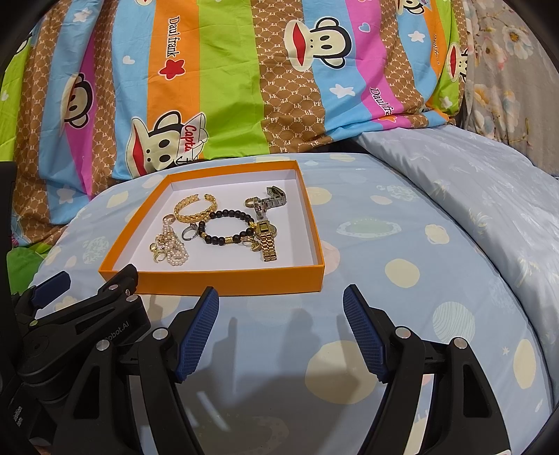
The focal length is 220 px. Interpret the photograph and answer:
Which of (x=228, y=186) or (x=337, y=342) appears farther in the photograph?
(x=228, y=186)

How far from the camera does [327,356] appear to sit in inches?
4.98

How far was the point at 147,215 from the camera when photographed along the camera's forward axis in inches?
9.68

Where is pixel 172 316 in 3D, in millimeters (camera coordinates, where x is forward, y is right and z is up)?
(153, -89, -66)

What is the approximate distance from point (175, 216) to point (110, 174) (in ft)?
1.101

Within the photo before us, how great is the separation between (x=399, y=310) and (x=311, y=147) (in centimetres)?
39.2

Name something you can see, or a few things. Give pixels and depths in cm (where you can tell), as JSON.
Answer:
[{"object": "striped cartoon-monkey blanket", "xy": [245, 70], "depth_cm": 40.3}, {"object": "pale blue pillow", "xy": [472, 182]}, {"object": "silver ring", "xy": [189, 232]}, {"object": "silver watch", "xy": [271, 201], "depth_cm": 26.1}, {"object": "orange box", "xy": [227, 280], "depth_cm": 15.5}, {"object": "pearl strand", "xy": [175, 250]}]

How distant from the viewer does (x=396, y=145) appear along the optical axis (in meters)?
0.358

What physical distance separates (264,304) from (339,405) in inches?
3.70

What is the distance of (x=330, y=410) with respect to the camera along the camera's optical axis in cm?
9.7

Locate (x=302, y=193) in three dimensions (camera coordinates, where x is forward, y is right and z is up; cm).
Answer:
(26.6, 2.7, 5.2)

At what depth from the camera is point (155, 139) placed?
400 millimetres

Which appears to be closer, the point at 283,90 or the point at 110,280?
the point at 110,280

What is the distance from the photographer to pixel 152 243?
221 millimetres

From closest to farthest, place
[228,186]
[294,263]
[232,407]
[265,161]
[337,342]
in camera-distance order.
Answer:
[232,407], [337,342], [294,263], [228,186], [265,161]

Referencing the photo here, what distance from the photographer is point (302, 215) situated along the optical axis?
9.80 inches

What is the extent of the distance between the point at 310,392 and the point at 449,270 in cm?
17.5

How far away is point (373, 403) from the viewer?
0.097 metres
